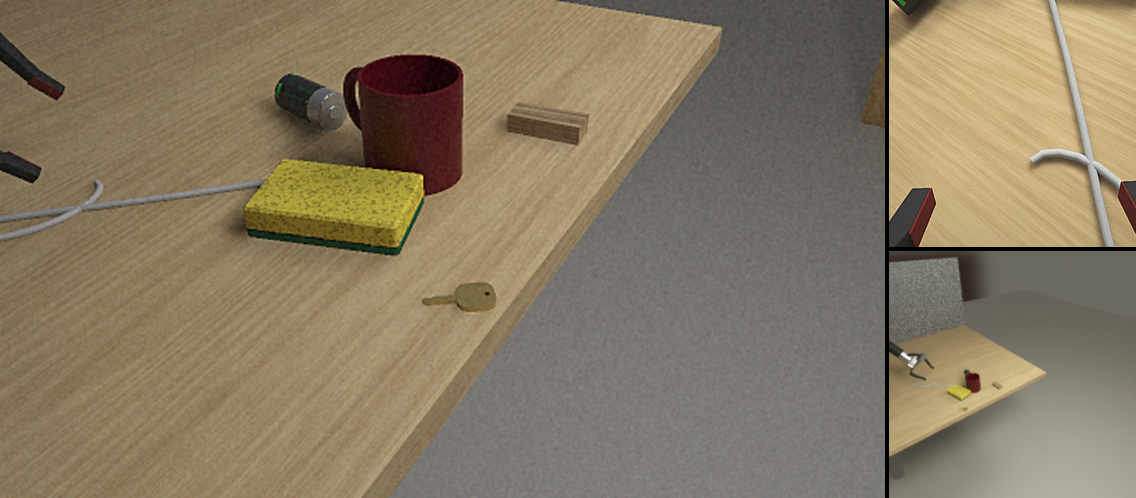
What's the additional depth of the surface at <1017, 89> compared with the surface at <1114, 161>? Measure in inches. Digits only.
1.2
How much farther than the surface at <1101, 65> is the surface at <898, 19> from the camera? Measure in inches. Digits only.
2.6
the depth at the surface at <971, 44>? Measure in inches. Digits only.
7.8
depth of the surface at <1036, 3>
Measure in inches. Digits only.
7.5
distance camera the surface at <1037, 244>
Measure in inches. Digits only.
5.7
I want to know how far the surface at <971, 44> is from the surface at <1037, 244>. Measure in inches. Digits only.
6.1
